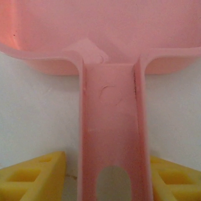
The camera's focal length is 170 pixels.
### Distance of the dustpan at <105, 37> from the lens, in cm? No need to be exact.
10 centimetres

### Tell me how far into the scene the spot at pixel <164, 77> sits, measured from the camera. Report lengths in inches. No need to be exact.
4 inches

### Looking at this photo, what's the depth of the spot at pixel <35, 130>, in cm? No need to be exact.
10 centimetres

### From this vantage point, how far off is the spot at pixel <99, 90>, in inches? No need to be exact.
3 inches

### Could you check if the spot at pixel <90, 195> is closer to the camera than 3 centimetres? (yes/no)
no

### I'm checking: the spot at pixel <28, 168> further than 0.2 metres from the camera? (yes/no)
no

